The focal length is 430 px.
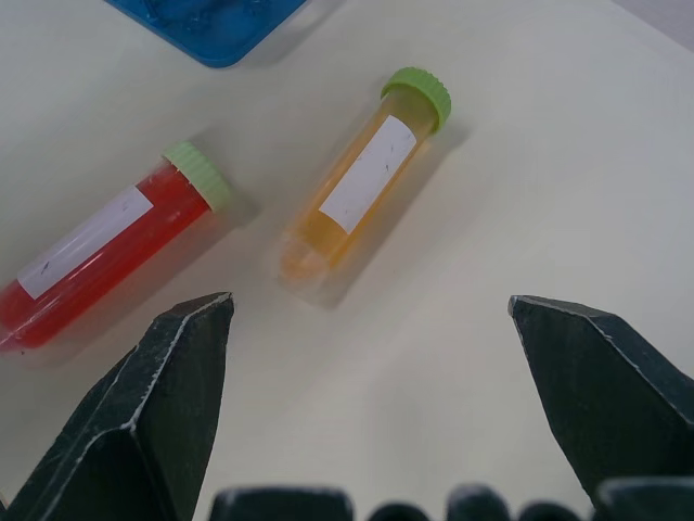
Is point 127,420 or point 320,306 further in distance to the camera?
point 320,306

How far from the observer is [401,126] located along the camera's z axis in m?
0.202

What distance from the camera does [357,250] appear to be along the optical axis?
0.674 feet

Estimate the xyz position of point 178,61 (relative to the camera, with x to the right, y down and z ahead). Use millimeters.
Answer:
(-93, -114, 239)

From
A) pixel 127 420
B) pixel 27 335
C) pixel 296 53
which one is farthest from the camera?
pixel 296 53

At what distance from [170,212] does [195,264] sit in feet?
0.089

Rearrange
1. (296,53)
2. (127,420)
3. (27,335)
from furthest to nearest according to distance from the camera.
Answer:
1. (296,53)
2. (27,335)
3. (127,420)

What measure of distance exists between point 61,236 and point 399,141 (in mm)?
167

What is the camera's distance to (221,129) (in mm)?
223

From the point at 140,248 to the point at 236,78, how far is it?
0.115 meters

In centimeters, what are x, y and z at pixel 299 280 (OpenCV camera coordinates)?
(-2.0, 0.9, 19.7)

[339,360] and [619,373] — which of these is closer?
[619,373]

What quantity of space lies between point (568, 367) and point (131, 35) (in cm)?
27.9

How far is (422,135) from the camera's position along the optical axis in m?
0.210

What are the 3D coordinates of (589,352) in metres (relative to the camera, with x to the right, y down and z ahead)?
(0.042, 0.016, 0.072)

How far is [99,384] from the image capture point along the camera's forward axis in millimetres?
61

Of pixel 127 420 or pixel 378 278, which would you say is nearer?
pixel 127 420

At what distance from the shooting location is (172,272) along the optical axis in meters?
0.195

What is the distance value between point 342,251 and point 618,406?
0.138m

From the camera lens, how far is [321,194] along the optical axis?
0.194 meters

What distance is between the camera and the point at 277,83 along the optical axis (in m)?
0.236

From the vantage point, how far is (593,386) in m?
0.071

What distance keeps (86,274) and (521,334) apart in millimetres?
162
